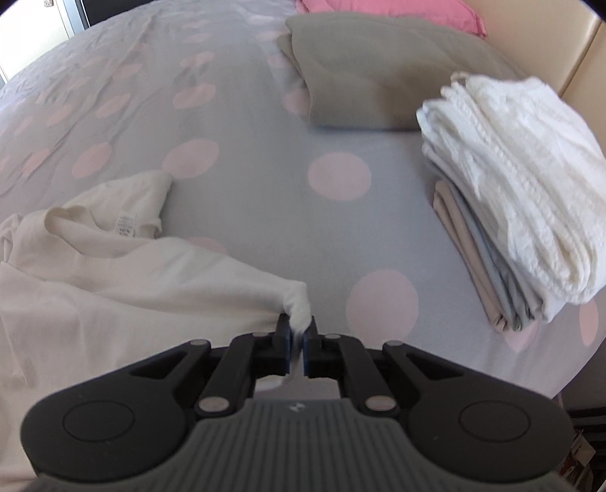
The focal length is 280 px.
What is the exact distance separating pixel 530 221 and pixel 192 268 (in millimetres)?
252

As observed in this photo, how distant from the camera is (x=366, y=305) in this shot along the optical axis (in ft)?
0.808

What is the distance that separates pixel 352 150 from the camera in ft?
1.073

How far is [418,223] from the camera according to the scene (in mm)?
287

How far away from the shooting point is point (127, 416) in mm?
47

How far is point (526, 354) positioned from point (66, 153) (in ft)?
2.308

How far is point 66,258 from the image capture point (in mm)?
187

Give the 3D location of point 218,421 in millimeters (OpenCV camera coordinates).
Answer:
(-17, 34, 50)

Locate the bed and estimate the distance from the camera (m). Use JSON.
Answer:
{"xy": [264, 159], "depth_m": 0.316}

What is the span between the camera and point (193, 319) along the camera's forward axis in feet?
0.523

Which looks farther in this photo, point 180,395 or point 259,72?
point 259,72

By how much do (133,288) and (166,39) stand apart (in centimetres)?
71.7

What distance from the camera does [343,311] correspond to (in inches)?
9.59

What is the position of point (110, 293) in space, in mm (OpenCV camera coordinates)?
(-135, 27, 169)

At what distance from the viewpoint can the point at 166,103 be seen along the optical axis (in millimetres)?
372

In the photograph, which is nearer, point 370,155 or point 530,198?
point 530,198

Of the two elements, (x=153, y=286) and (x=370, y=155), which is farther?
(x=370, y=155)

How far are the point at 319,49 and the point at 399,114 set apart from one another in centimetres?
15.8
